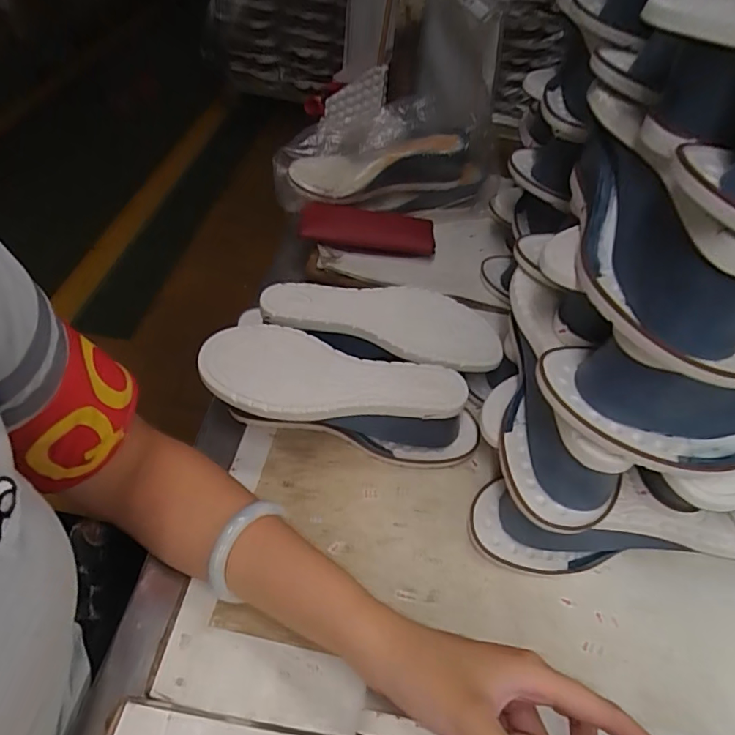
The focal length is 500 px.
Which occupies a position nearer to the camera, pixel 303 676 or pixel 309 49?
pixel 303 676

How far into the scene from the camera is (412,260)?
62.2cm

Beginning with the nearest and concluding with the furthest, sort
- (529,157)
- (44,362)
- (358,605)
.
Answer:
1. (44,362)
2. (358,605)
3. (529,157)

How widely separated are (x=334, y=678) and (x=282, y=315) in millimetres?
299

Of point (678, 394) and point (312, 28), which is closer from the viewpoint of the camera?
point (678, 394)

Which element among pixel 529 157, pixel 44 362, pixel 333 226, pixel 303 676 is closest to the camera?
pixel 44 362

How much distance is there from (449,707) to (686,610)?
251 mm

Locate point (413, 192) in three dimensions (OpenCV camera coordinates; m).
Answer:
(0.060, -0.229, 0.660)

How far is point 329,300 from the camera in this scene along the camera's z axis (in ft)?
1.60

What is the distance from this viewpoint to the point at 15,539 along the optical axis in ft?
0.72

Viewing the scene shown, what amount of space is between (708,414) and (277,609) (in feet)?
0.98

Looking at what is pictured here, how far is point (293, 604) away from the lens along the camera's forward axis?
0.31 metres

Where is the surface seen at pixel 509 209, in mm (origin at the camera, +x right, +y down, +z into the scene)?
(173, -194, 622)

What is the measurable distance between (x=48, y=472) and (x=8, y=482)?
9.1 centimetres

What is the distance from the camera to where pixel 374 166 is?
62.0 cm

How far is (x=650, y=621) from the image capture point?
38.7 cm

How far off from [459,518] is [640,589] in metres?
0.15

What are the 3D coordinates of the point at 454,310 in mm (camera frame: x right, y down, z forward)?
(85, -56, 493)

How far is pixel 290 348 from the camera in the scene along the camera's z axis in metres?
0.45

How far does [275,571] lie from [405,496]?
0.14m

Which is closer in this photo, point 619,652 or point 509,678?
point 509,678

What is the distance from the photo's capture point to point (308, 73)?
2299 mm

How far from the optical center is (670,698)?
0.36m
